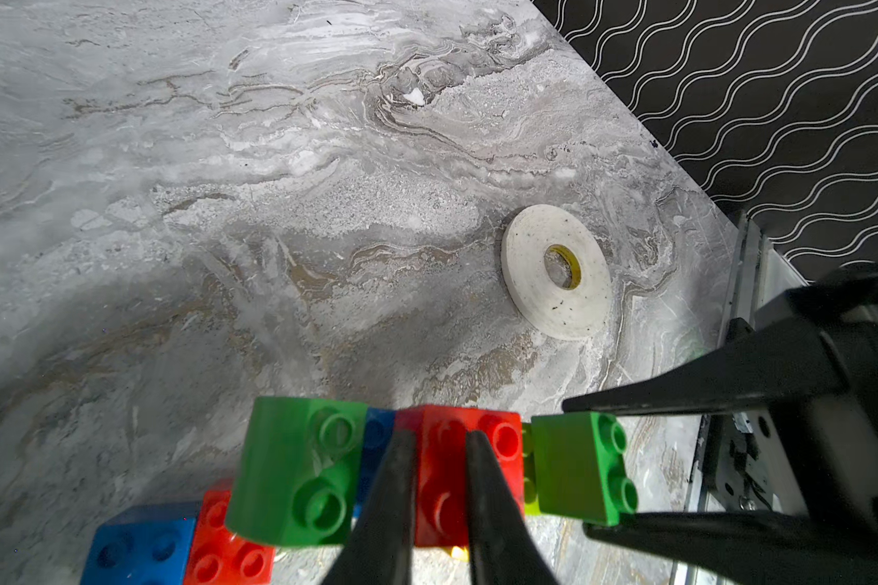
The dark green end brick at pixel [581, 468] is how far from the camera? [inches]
4.8 in
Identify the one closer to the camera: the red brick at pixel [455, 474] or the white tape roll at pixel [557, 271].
the red brick
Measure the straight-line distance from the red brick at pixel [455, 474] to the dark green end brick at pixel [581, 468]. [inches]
2.3 in
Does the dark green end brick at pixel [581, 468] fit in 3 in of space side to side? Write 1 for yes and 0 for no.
1
